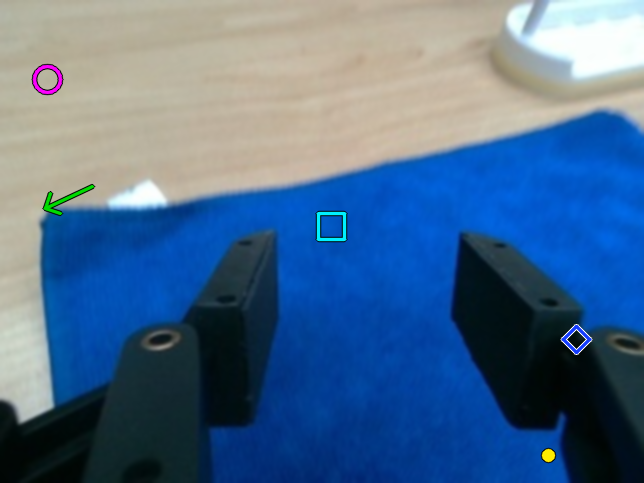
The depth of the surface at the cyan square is 18.6 centimeters.
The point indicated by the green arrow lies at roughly 18.3 centimeters from the camera.
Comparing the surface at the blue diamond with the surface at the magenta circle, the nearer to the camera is the surface at the blue diamond.
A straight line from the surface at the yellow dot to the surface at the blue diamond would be 9.2 centimeters long.
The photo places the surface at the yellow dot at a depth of 13.7 centimeters.
